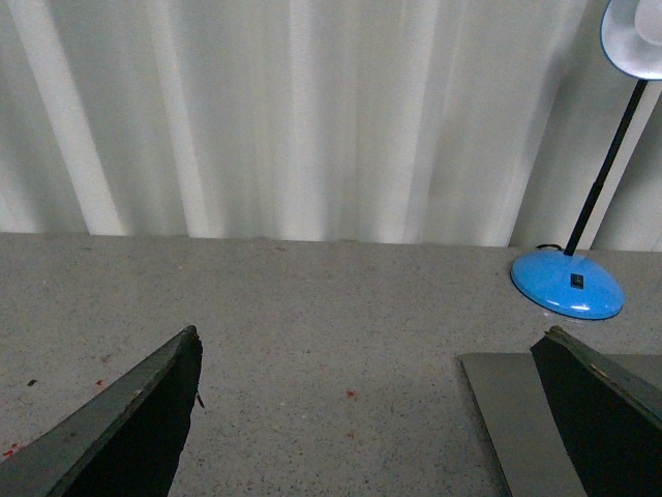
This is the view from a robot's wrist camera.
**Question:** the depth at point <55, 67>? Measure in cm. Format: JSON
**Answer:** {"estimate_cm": 49.7}

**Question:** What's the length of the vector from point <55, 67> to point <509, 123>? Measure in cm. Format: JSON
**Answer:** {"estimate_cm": 57.6}

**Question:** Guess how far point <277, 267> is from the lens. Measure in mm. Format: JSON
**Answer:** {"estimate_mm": 570}

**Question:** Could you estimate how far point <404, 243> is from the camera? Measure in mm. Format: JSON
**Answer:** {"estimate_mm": 637}

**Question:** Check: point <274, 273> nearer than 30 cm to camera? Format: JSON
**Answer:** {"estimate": false}

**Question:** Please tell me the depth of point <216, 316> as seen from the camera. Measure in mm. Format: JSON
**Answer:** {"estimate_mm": 478}

